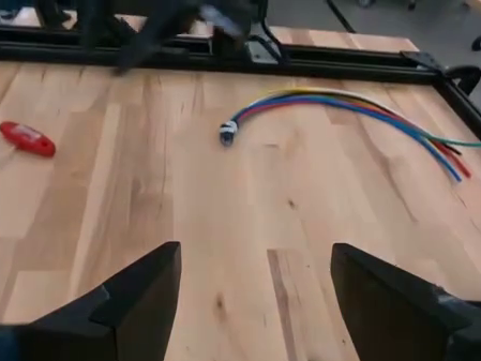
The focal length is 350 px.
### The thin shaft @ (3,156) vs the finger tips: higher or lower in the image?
higher

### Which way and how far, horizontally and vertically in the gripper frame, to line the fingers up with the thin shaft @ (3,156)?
left 259 mm, down 40 mm

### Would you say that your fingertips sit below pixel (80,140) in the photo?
yes

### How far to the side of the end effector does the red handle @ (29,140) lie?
left 231 mm

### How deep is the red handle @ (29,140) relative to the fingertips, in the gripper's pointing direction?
approx. 284 mm

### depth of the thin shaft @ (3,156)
approx. 382 mm

